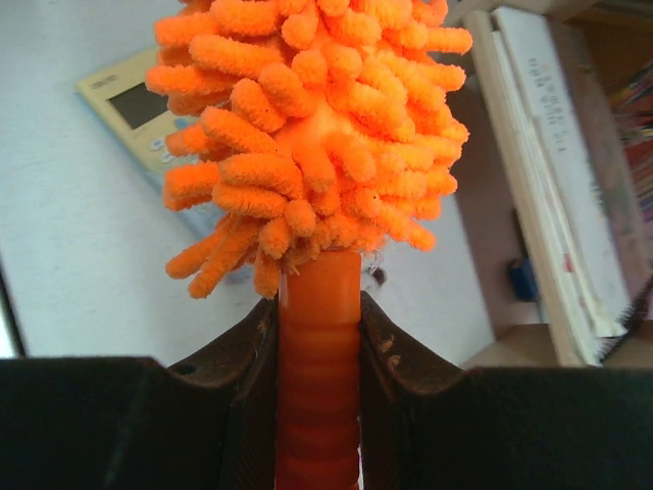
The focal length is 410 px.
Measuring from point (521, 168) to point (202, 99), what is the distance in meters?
0.294

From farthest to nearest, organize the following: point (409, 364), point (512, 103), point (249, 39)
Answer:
point (512, 103) → point (249, 39) → point (409, 364)

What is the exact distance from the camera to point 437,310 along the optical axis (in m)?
0.419

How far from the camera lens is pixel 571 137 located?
1.159 ft

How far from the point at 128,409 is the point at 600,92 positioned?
527mm

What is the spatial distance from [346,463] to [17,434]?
0.301 feet

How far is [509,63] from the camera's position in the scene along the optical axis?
32.6 centimetres

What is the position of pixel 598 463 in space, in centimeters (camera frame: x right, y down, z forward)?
(2.0, 1.6, 3.0)

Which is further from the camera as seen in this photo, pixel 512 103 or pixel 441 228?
pixel 441 228

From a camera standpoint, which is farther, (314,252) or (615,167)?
(615,167)

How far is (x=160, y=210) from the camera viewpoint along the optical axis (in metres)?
0.270

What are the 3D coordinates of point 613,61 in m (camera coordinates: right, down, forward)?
(0.327, -0.213, 0.454)

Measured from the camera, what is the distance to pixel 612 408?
3.2 cm

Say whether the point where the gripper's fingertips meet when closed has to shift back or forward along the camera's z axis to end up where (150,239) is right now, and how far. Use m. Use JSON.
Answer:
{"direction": "forward", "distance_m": 0.114}

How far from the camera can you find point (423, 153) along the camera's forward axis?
108 millimetres

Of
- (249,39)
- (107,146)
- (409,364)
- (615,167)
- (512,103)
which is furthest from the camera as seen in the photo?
(615,167)

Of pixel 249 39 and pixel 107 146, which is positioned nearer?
pixel 249 39

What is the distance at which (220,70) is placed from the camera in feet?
0.313

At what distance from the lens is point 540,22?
35.8 centimetres

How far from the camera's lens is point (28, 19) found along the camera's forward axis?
24.3 cm

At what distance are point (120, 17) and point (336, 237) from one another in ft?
0.894

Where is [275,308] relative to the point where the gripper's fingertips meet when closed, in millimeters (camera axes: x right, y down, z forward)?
(-13, 0, -32)

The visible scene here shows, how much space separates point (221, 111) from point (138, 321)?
0.648ft

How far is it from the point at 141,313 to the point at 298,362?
181mm

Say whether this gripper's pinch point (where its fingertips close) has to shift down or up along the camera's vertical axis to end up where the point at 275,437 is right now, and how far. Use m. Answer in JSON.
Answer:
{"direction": "down", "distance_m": 0.033}

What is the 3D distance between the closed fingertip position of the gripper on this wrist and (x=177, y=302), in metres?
0.153

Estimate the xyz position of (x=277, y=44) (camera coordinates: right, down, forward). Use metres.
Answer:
(-0.012, -0.050, 0.099)
